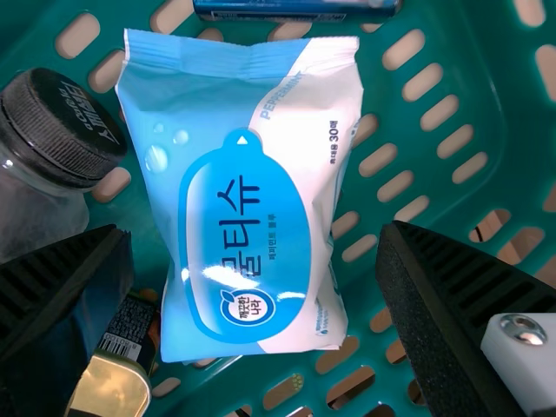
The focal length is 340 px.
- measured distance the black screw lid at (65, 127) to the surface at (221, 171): 0.05 m.
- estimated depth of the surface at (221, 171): 0.11 m.
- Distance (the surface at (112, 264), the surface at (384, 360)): 0.12 m.
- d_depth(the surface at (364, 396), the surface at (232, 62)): 0.03 m.
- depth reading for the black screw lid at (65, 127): 0.10 m.
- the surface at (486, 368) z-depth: 0.06 m.
